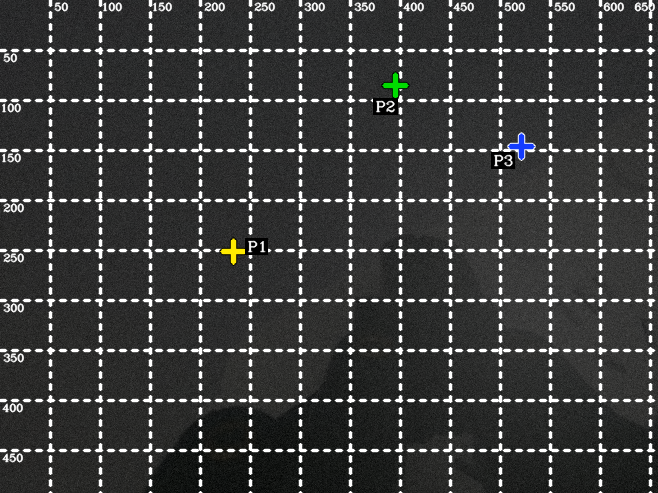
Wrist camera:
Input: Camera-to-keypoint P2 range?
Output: About 19.2 centimeters
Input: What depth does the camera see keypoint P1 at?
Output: About 15.7 centimeters
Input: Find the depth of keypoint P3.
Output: About 17.3 centimeters
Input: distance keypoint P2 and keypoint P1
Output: About 10.1 centimeters
